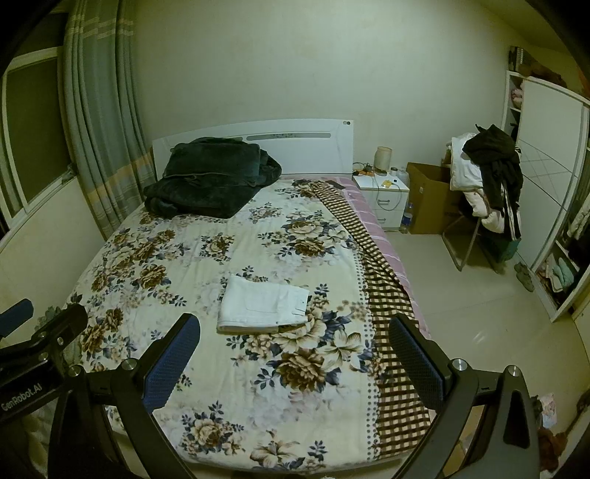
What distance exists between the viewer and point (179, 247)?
3.520 feet

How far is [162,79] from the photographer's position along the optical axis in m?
1.264

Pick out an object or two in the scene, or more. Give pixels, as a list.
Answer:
- clothes-laden chair [486, 192]
- wardrobe [545, 177]

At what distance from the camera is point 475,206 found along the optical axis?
1218 millimetres

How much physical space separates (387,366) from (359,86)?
187.2 centimetres

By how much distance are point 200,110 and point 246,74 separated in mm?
486

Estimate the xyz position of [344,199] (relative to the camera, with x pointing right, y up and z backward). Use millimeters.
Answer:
(328, 324, -1400)

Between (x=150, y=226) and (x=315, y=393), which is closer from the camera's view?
(x=315, y=393)

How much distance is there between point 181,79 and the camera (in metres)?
1.303

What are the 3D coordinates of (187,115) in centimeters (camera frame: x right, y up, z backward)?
(-89.0, 113.6, -152.0)

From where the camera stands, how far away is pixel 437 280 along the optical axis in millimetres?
1499

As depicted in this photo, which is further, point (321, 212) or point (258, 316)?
point (321, 212)

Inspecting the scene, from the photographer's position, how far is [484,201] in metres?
1.164

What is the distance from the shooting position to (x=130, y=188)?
4.926 ft

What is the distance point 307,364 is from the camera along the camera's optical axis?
638 millimetres

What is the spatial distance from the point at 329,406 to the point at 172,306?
68.6 centimetres

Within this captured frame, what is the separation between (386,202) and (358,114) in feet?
2.523

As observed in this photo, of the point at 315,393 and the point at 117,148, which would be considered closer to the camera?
the point at 315,393
